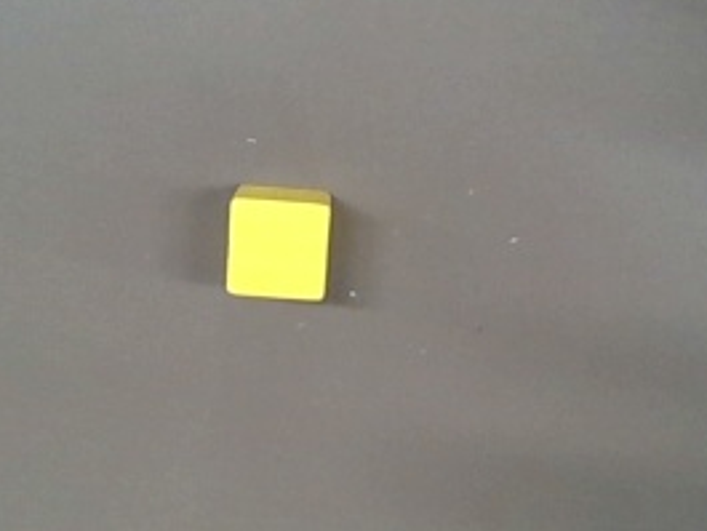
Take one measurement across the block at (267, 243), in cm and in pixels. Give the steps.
Real size ≈ 5.2 cm
Opposite edges: (228, 241), (332, 247)
Apparent size = √((332 - 228)² + (247 - 241)²) = 104 px
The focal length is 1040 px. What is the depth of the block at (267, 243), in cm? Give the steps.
Depth = focal length × real size / apparent size = 1040 × 5.2 / 104 = 52.0 cm
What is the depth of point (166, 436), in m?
0.593
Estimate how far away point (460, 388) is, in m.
0.581
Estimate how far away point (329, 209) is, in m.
0.515
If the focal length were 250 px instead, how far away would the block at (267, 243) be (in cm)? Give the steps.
Depth = focal length × real size / apparent size = 250 × 5.2 / 104 = 12.5 cm
